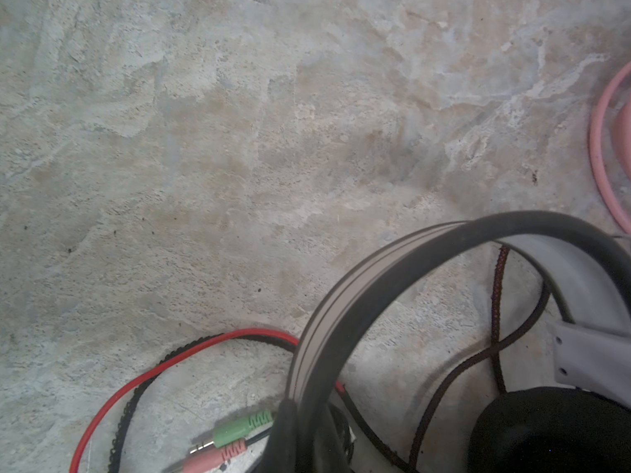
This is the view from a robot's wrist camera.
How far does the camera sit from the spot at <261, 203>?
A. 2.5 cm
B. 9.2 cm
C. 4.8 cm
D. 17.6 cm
D. 17.6 cm
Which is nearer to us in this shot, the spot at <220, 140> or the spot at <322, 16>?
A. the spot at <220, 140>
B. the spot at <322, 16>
A. the spot at <220, 140>
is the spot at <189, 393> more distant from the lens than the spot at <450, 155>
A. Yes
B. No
B. No
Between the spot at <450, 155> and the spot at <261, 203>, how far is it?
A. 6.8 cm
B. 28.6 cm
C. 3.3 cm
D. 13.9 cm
D. 13.9 cm
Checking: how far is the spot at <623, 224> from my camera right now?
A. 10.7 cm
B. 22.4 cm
B. 22.4 cm
